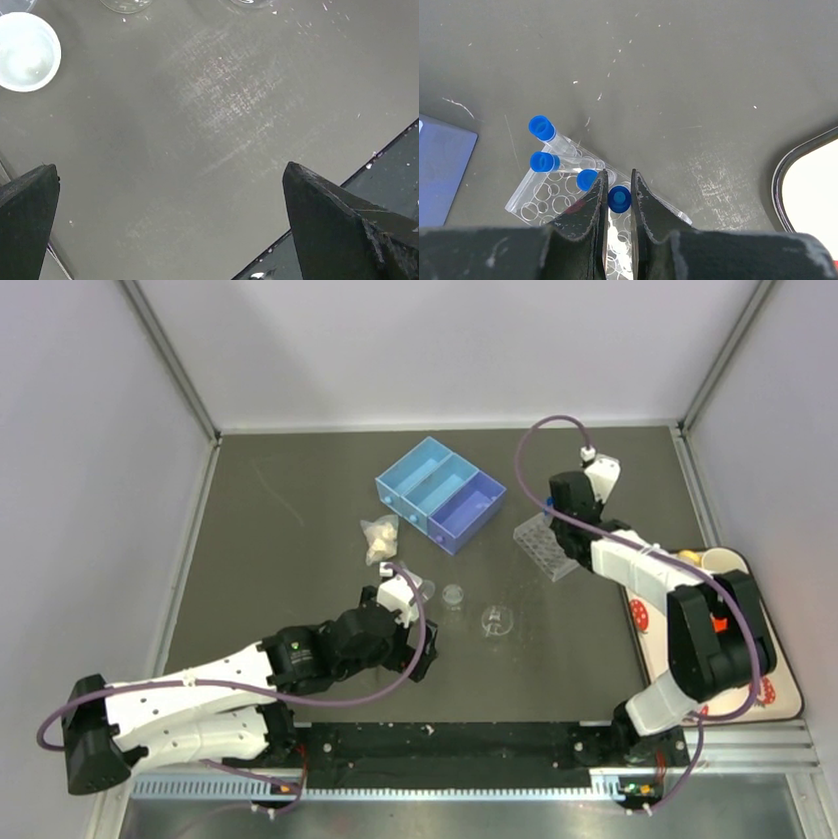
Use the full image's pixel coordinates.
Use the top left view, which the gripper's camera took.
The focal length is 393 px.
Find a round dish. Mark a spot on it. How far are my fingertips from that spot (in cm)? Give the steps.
Where the fingertips would meet: at (169, 174), depth ≈ 14.9 cm
Round dish: at (20, 50), depth ≈ 23.3 cm
Ahead = object depth − fingertip depth = 23.3 − 14.9 = 8.4 cm
Right of the fingertips ≈ -8.8 cm
Down from the fingertips ≈ -6.3 cm
Distance = √(ahead² + right² + down²) = √(8.4² + (-8.8)² + (-6.3)²) = 13.7 cm
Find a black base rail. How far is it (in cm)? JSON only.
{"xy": [402, 184], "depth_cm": 30.0}
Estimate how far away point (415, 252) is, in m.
0.068
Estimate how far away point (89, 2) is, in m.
0.270
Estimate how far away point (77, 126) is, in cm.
26.5
